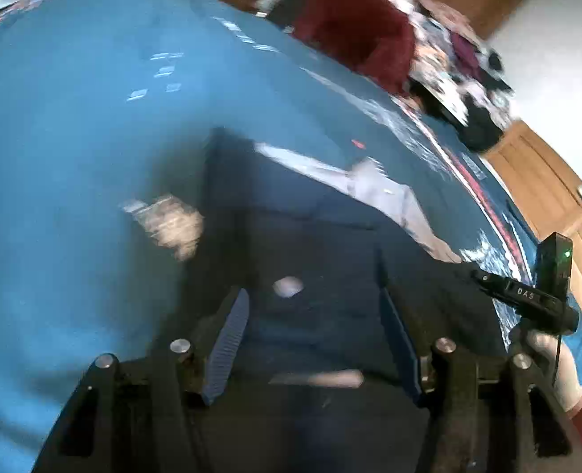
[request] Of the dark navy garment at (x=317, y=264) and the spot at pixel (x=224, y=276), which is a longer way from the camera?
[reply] the dark navy garment at (x=317, y=264)
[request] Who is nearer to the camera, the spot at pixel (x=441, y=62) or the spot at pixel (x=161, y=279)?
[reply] the spot at pixel (x=161, y=279)
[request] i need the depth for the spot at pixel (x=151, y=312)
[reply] 5.3 inches
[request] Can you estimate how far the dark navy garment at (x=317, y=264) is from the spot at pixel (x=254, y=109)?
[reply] 8.9 inches
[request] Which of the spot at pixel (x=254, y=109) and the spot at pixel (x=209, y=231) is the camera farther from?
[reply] the spot at pixel (x=254, y=109)
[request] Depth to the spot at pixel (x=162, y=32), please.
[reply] 12.7 inches
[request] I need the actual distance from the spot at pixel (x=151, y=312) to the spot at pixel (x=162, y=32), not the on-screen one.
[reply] 17.3 inches
